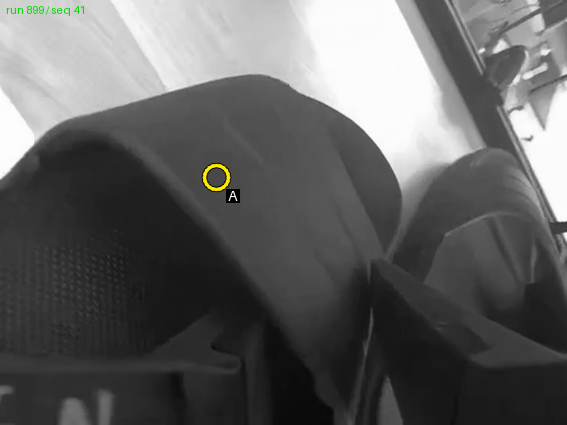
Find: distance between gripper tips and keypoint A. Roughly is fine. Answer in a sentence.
That's about 45 millimetres.

